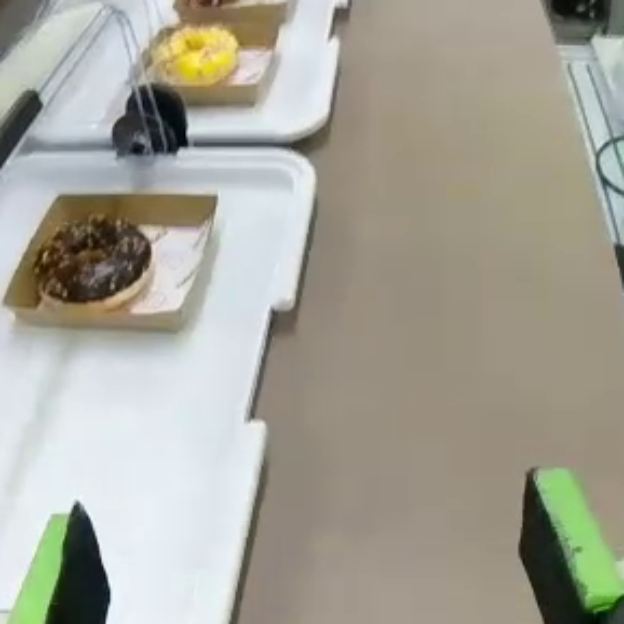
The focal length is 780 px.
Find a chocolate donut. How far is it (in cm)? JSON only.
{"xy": [91, 260], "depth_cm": 58.3}
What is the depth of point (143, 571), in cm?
42.5
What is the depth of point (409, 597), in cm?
40.4
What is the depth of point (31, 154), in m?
0.731
